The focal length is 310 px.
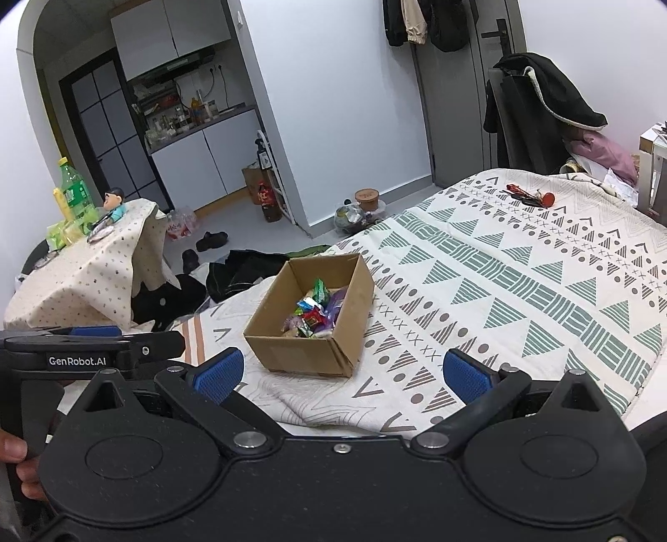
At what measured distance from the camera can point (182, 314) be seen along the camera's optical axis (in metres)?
1.33

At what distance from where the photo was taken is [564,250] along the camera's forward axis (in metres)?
0.53

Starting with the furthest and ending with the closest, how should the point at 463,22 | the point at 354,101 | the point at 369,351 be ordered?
1. the point at 354,101
2. the point at 463,22
3. the point at 369,351

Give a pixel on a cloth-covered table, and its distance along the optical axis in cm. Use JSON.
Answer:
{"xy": [79, 267], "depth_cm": 46.6}

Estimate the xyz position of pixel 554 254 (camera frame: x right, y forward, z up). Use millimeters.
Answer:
(433, 527, 39)

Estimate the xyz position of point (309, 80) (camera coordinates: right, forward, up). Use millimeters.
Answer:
(-161, 1335, 969)

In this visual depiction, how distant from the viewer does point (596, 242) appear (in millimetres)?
511

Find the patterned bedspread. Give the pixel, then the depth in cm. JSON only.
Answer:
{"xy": [521, 284], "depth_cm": 49.7}

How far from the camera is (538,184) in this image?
726 mm

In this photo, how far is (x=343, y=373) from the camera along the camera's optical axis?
1.457ft

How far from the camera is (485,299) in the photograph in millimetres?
496

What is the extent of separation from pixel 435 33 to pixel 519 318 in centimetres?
141.3

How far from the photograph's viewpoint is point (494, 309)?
0.47 metres

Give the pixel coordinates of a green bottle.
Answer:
(75, 190)

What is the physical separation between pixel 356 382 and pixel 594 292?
1.460ft

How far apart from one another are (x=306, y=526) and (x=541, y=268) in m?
0.62

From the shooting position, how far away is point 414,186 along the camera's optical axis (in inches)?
75.34

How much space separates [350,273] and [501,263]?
300 mm

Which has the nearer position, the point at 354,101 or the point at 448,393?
the point at 448,393

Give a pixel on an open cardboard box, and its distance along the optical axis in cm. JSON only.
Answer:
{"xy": [304, 357], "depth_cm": 43.6}

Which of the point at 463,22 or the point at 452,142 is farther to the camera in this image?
the point at 452,142
